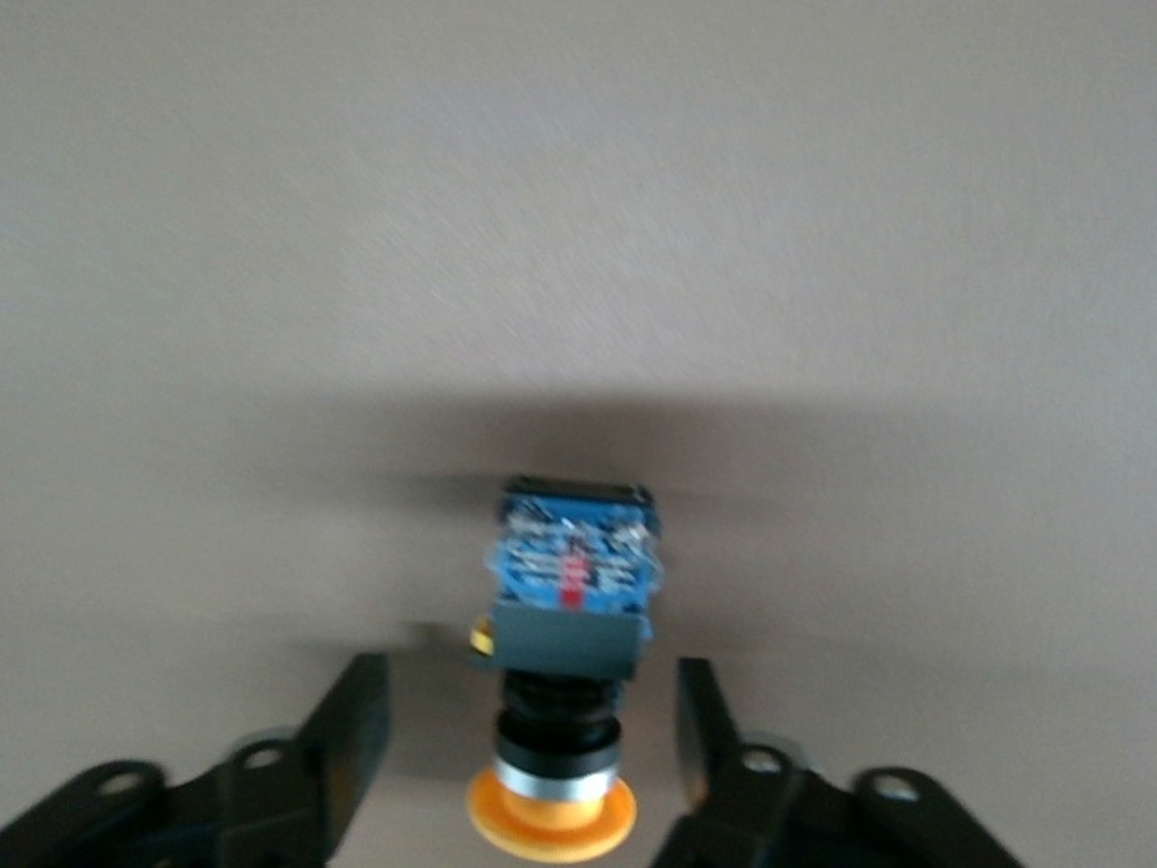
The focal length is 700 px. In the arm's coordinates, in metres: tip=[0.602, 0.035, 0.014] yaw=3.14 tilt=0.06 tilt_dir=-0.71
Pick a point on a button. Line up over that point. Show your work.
Button: at (552, 794)
Going straight down, the gripper lands at: (536, 691)
Error right in the picture ≈ 0.005 m
Error up in the picture ≈ -0.016 m
Picture right, in the arm's axes = (cos(yaw), sin(yaw)) = (cos(3.14), sin(3.14)) = (-1.000, 0.002)
Picture up, in the arm's axes = (-sin(yaw), cos(yaw)) = (-0.002, -1.000)
Move = error right * picture right + error up * picture up = 0.005 * (-1.000, 0.002) + (-0.016) * (-0.002, -1.000) = (-0.005, 0.016) m
Goal = tip + move = (0.602, 0.035) + (-0.005, 0.016) = (0.597, 0.051) m
Distance to move = sqrt((-0.005)^2 + 0.016^2) = 0.017 m
Lined up already (within 0.02 m)? 0.017 < 0.02, so yes
